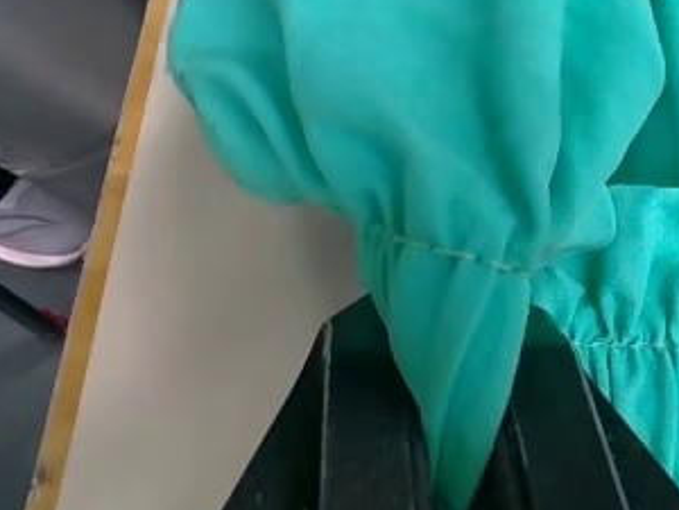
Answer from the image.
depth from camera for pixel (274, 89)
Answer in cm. about 8.6 cm
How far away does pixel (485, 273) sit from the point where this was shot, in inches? about 2.7 in
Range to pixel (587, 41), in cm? about 7.7 cm
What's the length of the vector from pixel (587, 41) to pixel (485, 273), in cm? about 2.4 cm
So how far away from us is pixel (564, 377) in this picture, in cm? about 7.0 cm
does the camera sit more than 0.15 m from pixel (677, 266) no
